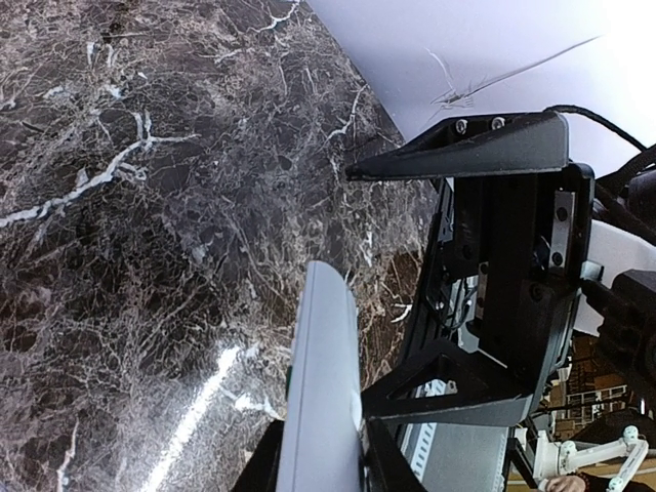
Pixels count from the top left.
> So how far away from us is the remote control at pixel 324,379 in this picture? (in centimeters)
9.0 centimeters
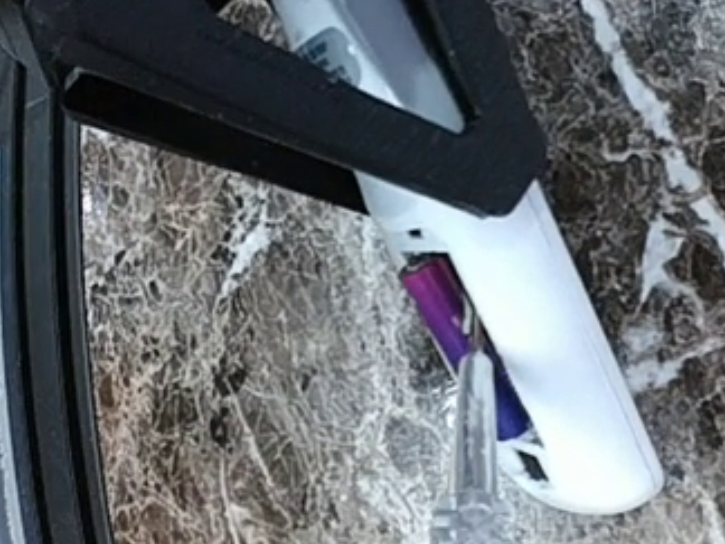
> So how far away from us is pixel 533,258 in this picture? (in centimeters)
13.2 centimeters
